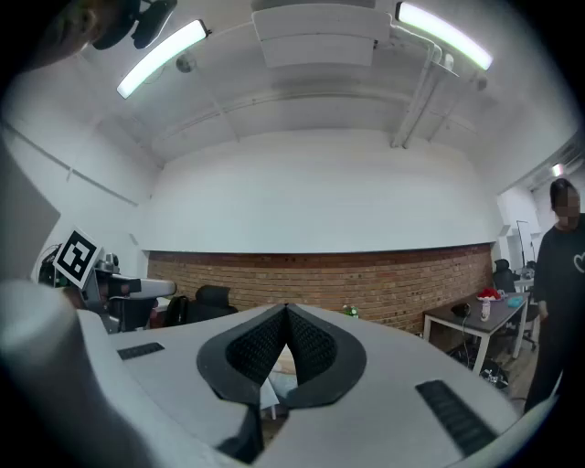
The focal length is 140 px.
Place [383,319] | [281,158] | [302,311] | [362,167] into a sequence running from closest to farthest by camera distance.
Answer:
1. [302,311]
2. [383,319]
3. [362,167]
4. [281,158]

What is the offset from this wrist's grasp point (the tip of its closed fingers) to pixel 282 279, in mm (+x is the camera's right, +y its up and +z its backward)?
(-69, -380, -1236)

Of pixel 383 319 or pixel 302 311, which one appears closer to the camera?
pixel 302 311

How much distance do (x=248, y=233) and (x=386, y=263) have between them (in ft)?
4.731

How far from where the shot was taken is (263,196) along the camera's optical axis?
4.730 ft

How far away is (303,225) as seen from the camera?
4.289ft

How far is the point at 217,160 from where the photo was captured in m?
1.694

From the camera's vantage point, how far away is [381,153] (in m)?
1.420

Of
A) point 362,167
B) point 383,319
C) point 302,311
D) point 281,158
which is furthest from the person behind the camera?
point 281,158

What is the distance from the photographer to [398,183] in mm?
1295

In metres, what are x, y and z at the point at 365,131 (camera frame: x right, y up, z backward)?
(1.045, 1.467, -1.537)

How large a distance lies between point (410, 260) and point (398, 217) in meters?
0.496

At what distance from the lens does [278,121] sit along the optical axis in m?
1.513

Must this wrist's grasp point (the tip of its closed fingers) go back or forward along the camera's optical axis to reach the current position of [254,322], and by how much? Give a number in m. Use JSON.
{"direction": "back", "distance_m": 0.029}

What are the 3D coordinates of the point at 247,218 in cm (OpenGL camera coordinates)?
(-45.0, 18.4, -140.0)

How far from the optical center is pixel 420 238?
1126 millimetres

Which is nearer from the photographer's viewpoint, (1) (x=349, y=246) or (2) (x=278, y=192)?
(1) (x=349, y=246)

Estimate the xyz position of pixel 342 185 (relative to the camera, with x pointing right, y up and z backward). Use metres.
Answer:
(0.545, 0.534, -1.365)

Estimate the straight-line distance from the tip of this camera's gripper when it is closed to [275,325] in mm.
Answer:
21

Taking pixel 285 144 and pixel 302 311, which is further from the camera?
pixel 285 144

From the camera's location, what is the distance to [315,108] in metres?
1.341

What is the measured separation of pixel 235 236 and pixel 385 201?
159.8 cm

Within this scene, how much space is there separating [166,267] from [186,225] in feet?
2.418

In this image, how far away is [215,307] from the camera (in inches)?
38.43

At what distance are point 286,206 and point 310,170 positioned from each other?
0.507m

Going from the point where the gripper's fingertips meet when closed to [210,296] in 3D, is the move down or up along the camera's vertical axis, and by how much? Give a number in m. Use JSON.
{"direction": "down", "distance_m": 0.449}

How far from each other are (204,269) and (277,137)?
1931 mm
